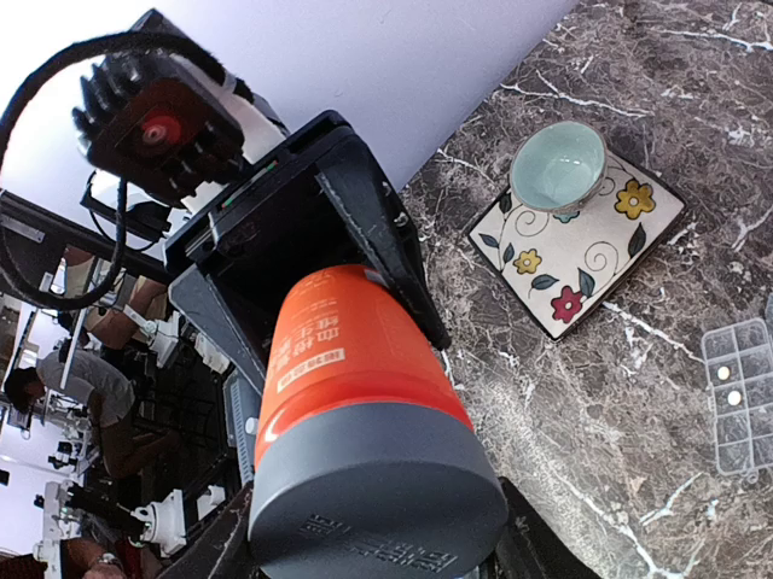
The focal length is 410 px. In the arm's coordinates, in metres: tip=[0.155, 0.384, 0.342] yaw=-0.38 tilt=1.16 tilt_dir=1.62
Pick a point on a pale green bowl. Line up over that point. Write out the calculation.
Pale green bowl: pixel (559, 165)
Where the gripper would land: (631, 482)
Offset right in the image ≈ 0.022 m, after correcting for the viewing angle (in raw pixels, the point is left of the landing spot)
Offset up in the image ≈ 0.343 m
Image right, in the arm's axes = (cos(yaw), sin(yaw)) = (cos(-0.38), sin(-0.38)) = (0.929, -0.371)
Image up, in the arm's axes = (-sin(yaw), cos(yaw)) = (0.371, 0.929)
Move = offset right × image right + offset up × image up = 0.022 × (0.929, -0.371) + 0.343 × (0.371, 0.929) = (0.148, 0.310) m
Goal = tip + move = (0.155, 0.384) + (0.148, 0.310) = (0.303, 0.694) m
Length of the move = √(0.148² + 0.310²) = 0.344 m
Lined up before moving (within 0.02 m)? 0.344 ≥ 0.02, so no
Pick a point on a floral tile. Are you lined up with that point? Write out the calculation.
Floral tile: pixel (562, 262)
Where the gripper would land: (631, 482)
Offset right in the image ≈ -0.020 m
Offset up in the image ≈ 0.245 m
Image right, in the arm's axes = (cos(yaw), sin(yaw)) = (cos(-0.38), sin(-0.38)) = (0.929, -0.371)
Image up, in the arm's axes = (-sin(yaw), cos(yaw)) = (0.371, 0.929)
Move = offset right × image right + offset up × image up = -0.020 × (0.929, -0.371) + 0.245 × (0.371, 0.929) = (0.072, 0.235) m
Goal = tip + move = (0.155, 0.384) + (0.072, 0.235) = (0.227, 0.619) m
Length of the move = √(0.072² + 0.235²) = 0.246 m
Lined up (within 0.02 m)? 0.246 ≥ 0.02, so no
